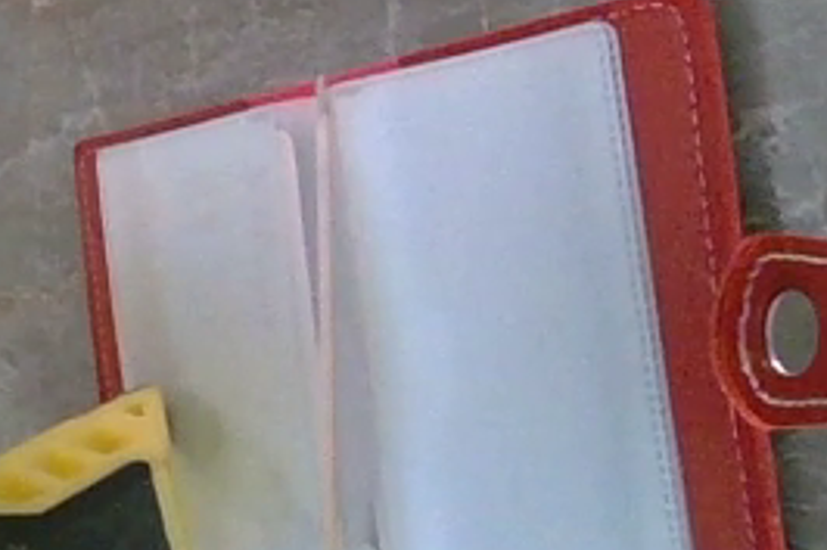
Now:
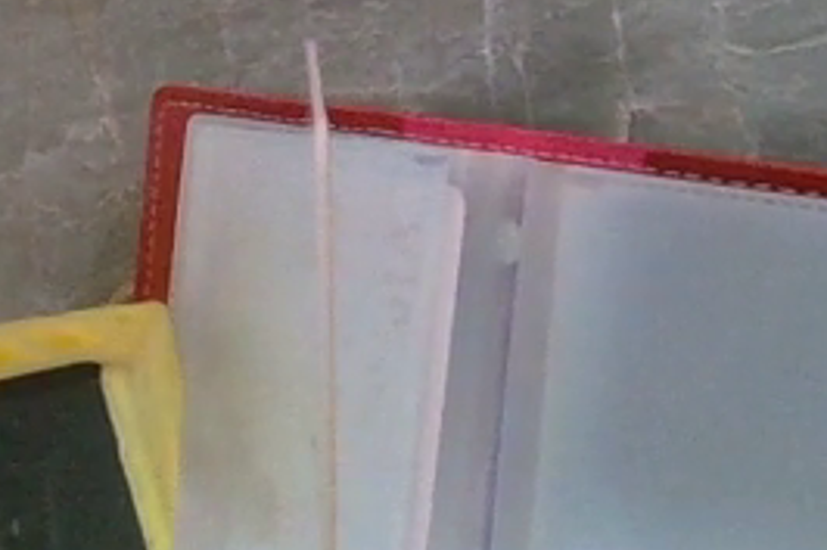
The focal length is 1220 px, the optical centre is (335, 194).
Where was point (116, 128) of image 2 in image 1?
[103, 118]
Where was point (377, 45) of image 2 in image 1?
[308, 45]
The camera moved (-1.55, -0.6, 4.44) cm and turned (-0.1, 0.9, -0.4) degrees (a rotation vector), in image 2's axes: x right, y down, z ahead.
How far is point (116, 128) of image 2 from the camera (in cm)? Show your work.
Same point in image 1: (103, 118)
Lens distortion: small
Without the rotation = (103, 118) rotated by (0.1, -0.9, 0.4) degrees = (84, 114)
Parallax in x = 84 - 116 = -32 px
Pixels from centre = 84 - 335 = -251 px
Depth = (focal length * move right - pixels from centre * move ahead) / parallax = (1220 * (-1.55) - (-251) * 4.44) / (-32) = (-1891 - (-1114.44)) / (-32) = -776.56 / (-32) = 24.3 cm
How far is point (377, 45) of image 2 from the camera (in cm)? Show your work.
Same point in image 1: (308, 45)
Lens distortion: small
Without the rotation = (308, 45) rotated by (0.1, -0.9, 0.4) degrees = (290, 43)
Parallax in x = 290 - 377 = -87 px
Pixels from centre = 290 - 335 = -45 px
Depth = (focal length * move right - pixels from centre * move ahead) / parallax = (1220 * (-1.55) - (-45) * 4.44) / (-87) = (-1891 - (-199.8)) / (-87) = -1691.2 / (-87) = 19.4 cm
